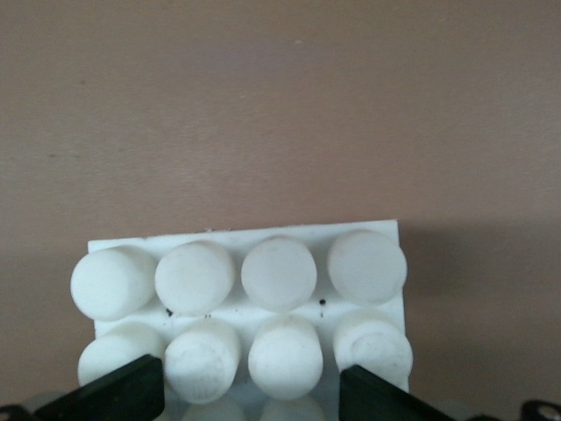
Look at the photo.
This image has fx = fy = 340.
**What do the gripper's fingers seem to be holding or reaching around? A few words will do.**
A white block with rounded knobs

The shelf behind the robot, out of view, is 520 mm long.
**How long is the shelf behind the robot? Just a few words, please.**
520 mm

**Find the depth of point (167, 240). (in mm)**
129 millimeters

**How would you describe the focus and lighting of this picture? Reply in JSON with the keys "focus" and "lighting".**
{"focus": "slightly soft", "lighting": "dim, with soft shadows"}

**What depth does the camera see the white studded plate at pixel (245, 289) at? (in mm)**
117 millimeters

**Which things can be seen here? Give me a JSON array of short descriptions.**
["white piece with rows of rounded knobs", "two black gripper fingers", "plain brown surface"]

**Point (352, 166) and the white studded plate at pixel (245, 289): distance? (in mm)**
68 millimeters

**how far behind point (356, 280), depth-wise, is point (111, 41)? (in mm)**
36 millimeters

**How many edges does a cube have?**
A cube has twelve edges.

